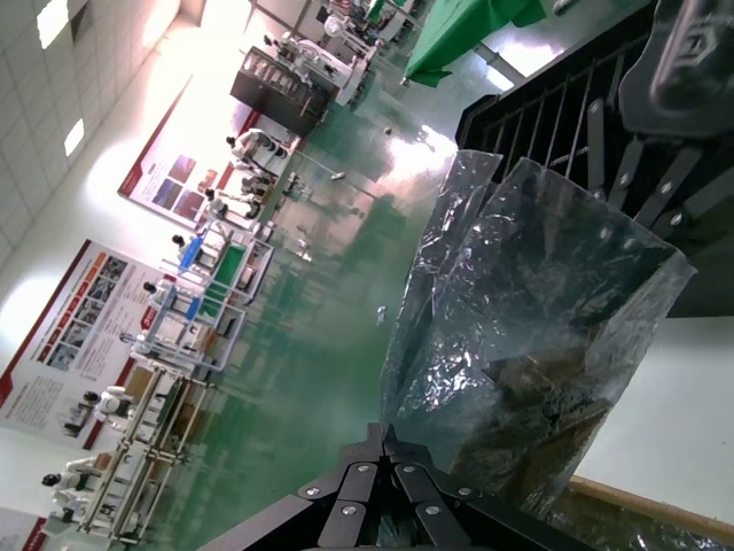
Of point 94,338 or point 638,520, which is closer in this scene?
point 638,520

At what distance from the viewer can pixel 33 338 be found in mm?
6339

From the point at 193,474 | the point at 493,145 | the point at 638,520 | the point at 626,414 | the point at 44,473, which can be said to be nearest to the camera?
the point at 638,520

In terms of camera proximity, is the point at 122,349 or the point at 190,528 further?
the point at 122,349

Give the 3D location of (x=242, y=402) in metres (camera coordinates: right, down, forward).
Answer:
(-1.304, 1.383, 4.823)

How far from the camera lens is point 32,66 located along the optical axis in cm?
504.3

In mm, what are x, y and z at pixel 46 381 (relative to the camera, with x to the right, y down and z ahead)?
(-4498, 1533, 6306)

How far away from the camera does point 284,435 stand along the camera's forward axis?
3422mm

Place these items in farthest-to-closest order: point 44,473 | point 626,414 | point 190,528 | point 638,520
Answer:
1. point 44,473
2. point 190,528
3. point 626,414
4. point 638,520

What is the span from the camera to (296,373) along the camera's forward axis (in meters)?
3.801

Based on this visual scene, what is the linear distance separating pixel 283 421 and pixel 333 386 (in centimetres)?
76.4

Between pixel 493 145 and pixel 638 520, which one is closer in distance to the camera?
pixel 638 520

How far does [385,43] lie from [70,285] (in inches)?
224.75

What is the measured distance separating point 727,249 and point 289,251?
5.788 meters

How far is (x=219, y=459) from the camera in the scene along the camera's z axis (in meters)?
4.566

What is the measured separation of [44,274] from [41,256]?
0.916 feet

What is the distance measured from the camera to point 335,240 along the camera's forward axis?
4.477 m

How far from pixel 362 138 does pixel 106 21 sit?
3.924m

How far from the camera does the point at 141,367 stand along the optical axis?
603.6 cm

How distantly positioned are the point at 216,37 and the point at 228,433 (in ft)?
22.203

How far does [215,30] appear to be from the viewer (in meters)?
7.684

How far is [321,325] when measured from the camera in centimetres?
378.0

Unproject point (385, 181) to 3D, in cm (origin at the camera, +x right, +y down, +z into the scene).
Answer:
(19.1, -79.5, 392.8)
